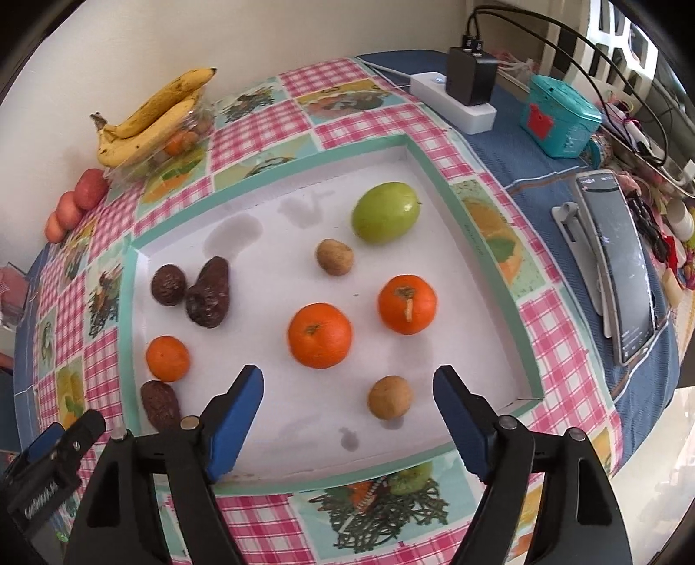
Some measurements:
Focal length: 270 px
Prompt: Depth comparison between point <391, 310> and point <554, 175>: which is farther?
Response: point <554, 175>

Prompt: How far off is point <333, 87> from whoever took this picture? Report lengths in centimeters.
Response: 29.5 cm

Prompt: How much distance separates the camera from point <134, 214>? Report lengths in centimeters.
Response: 25.4 cm

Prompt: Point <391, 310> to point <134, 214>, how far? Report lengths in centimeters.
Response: 34.0 cm

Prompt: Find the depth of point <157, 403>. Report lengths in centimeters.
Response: 14.6 cm

